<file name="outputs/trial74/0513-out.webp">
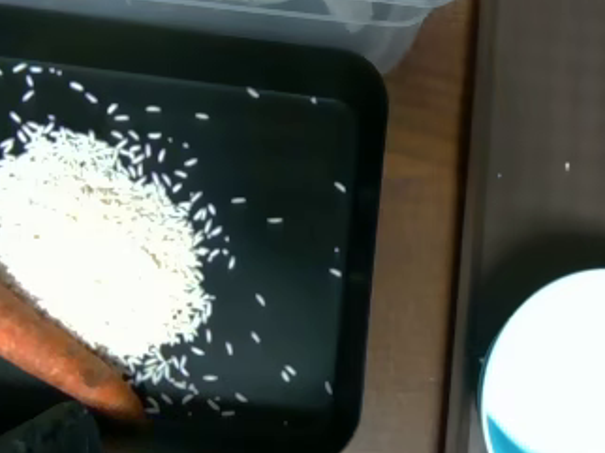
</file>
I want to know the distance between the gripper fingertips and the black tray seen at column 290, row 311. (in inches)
Measured from the fingertips, the black tray seen at column 290, row 311 is 8.2 inches away.
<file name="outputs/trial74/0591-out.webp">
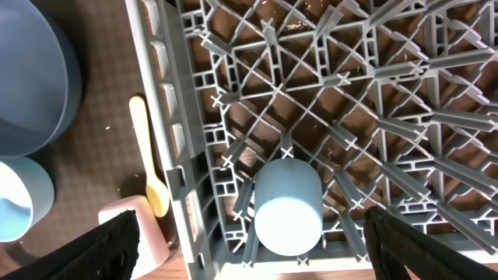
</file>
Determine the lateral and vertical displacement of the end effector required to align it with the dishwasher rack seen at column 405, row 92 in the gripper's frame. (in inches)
You point straight at the dishwasher rack seen at column 405, row 92 after moving 6.5 inches to the right and 0.2 inches up.
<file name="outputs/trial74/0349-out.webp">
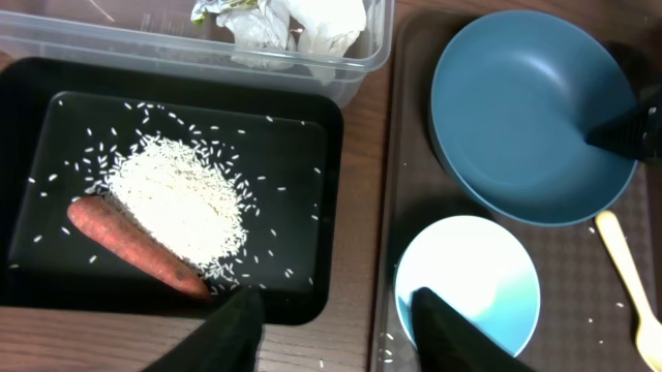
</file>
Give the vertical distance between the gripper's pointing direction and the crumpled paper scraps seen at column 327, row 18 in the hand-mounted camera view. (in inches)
To bring the jaws onto the crumpled paper scraps seen at column 327, row 18 vertically in the wrist view, the gripper should travel 3.0 inches up.
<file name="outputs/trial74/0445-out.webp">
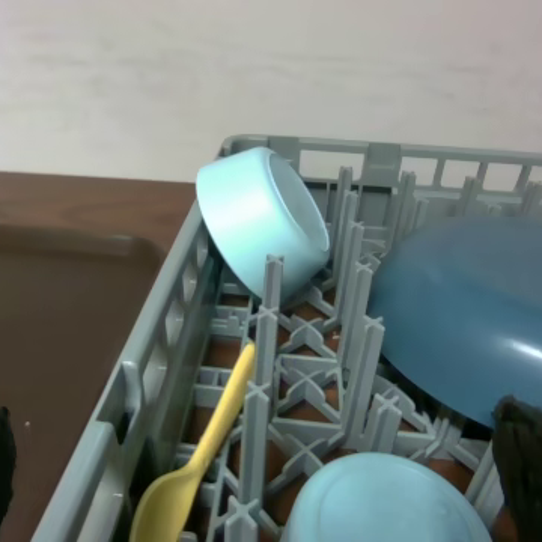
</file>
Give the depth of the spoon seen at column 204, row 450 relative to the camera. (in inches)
The camera's distance to the spoon seen at column 204, row 450 comes out to 9.6 inches.
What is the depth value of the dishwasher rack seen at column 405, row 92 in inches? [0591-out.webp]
The depth of the dishwasher rack seen at column 405, row 92 is 10.4 inches.
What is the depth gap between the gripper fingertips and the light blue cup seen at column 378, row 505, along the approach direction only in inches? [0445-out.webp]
Moving straight along its axis, the tool tip reaches the level of the light blue cup seen at column 378, row 505 after 1.1 inches.
